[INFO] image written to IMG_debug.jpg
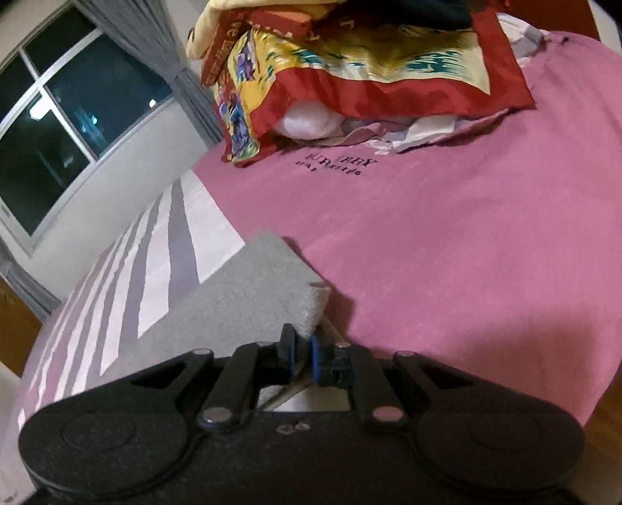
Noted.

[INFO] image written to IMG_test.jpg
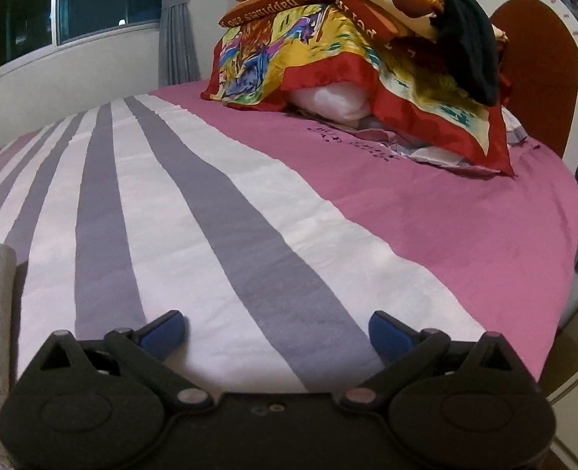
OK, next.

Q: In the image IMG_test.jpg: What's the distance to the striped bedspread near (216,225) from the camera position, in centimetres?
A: About 21 cm from the camera.
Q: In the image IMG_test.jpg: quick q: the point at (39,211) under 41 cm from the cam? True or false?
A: True
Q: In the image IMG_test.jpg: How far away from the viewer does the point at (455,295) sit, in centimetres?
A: It's about 16 cm away.
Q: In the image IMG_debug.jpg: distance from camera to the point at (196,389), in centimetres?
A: Depth: 7 cm.
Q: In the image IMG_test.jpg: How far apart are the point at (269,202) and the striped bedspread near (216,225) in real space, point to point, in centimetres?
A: approx 5 cm
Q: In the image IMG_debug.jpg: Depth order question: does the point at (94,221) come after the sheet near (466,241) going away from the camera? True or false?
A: True
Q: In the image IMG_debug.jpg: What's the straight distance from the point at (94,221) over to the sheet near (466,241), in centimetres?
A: ~212 cm
